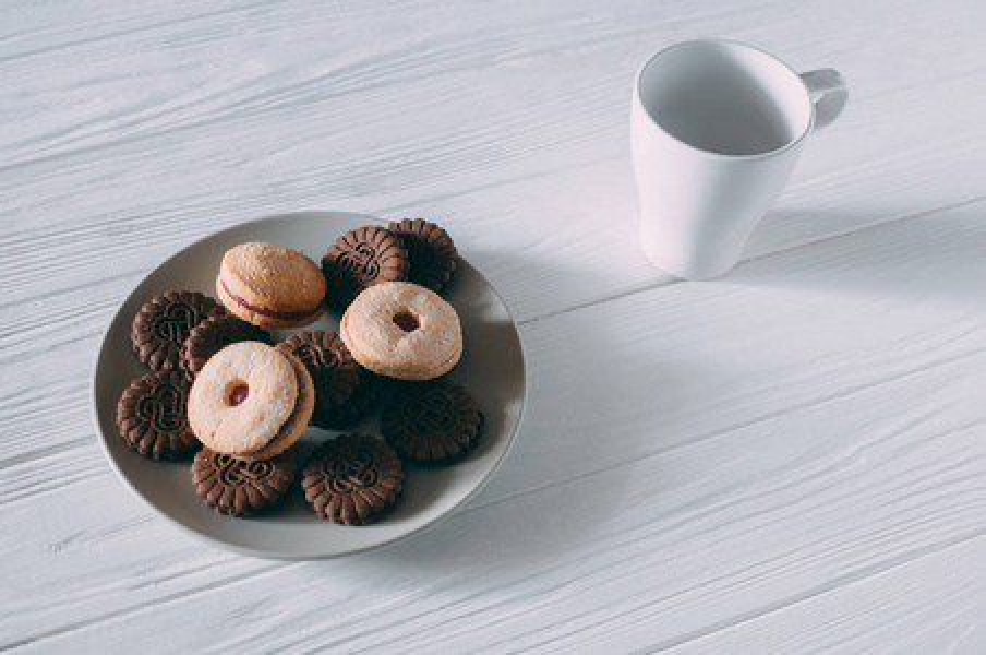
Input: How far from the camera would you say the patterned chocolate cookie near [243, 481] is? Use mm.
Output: 678 mm, roughly.
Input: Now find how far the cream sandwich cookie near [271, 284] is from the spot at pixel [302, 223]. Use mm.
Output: It comes to 66 mm.
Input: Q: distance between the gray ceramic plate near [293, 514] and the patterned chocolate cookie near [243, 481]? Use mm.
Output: Best guess: 26 mm.
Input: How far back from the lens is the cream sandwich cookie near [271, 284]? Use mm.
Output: Roughly 727 mm from the viewpoint.
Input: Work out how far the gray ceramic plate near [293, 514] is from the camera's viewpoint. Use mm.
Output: The camera is 681 mm from the gray ceramic plate near [293, 514].
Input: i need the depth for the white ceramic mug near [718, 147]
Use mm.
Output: I'd estimate 821 mm.
